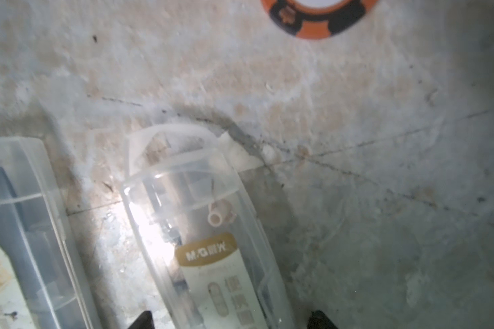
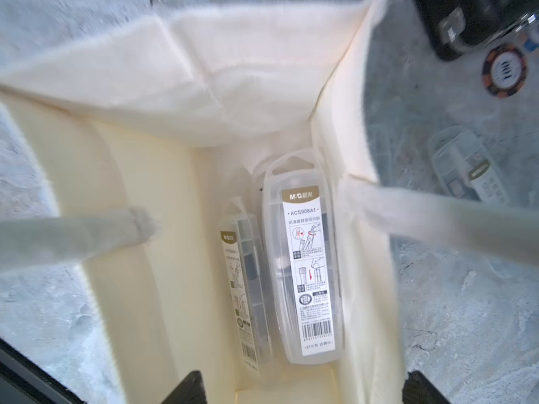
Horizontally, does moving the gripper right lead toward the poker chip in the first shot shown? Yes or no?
yes
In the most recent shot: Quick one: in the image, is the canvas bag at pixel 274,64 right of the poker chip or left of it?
left
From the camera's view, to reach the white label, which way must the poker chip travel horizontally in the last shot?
left
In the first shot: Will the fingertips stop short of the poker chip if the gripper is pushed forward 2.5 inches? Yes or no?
no
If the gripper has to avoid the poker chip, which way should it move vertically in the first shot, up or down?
down
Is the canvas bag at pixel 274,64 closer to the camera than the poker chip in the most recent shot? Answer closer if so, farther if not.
closer
